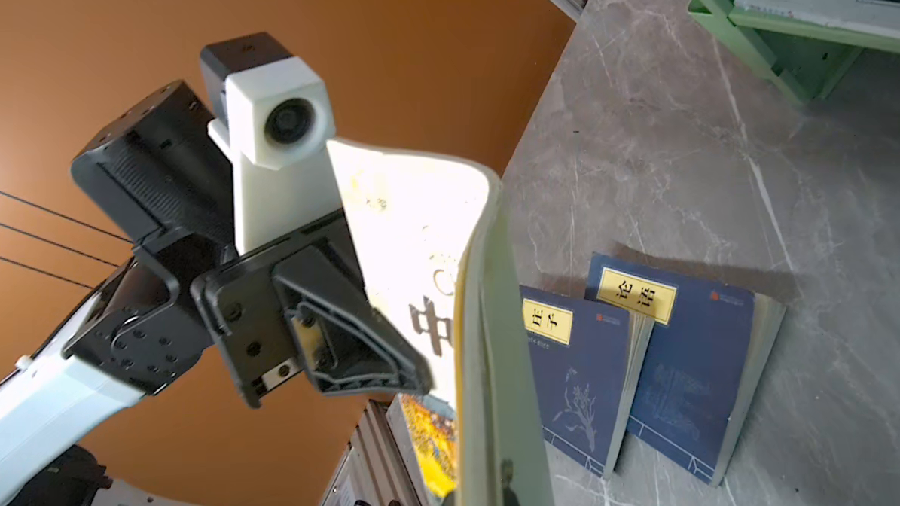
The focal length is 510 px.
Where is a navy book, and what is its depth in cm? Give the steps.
Location: (718, 322)
Endpoints: (633, 434), (691, 277)
Span in the image = sqrt((691 - 633)**2 + (434 - 277)**2) = 167 px
Actual span ~ 12.9 cm
Depth = focal length * actual span / span in the image = 510 * 12.9 / 167 = 39.4 cm
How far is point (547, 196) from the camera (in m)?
0.671
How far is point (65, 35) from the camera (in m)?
0.611
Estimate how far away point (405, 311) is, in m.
0.180
